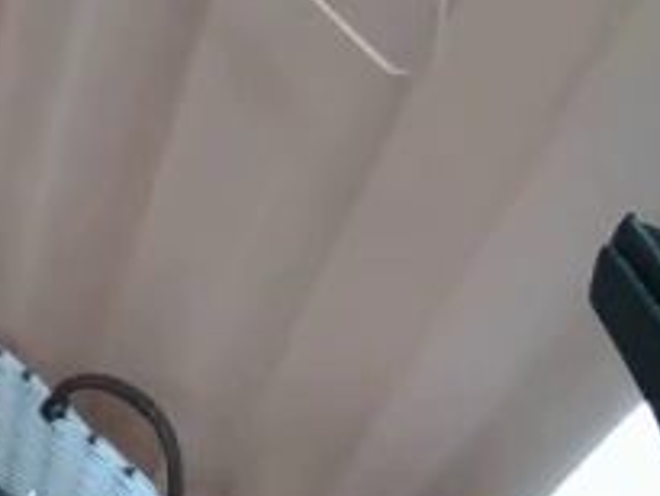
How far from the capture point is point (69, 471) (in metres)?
0.775

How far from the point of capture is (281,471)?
122.5 cm

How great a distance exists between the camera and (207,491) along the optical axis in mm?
1248

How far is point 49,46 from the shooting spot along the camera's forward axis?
856mm

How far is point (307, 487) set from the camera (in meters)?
1.217

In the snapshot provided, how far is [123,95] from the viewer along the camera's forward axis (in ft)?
2.943

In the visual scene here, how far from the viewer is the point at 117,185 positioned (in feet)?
3.173
